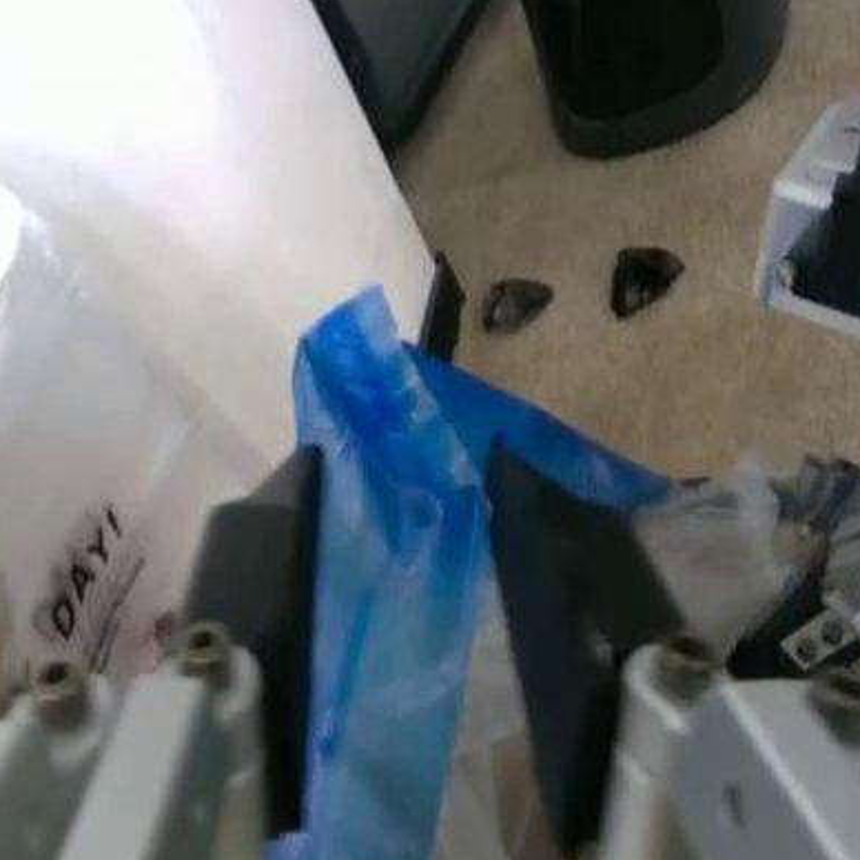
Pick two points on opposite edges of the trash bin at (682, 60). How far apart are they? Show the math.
Real size ≈ 21.3 cm
Opposite edges: (539, 60), (774, 60)
Size in the image = 774 - 539 = 235 px
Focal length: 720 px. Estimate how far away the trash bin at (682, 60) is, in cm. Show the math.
Depth = focal length * real size / size in the image = 720 * 21.3 / 235 = 65.3 cm
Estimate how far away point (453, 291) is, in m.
0.763
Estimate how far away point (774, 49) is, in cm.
66.7
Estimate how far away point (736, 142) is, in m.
0.663
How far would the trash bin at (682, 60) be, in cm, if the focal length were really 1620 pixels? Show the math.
Depth = focal length * real size / size in the image = 1620 * 21.3 / 235 = 146.8 cm
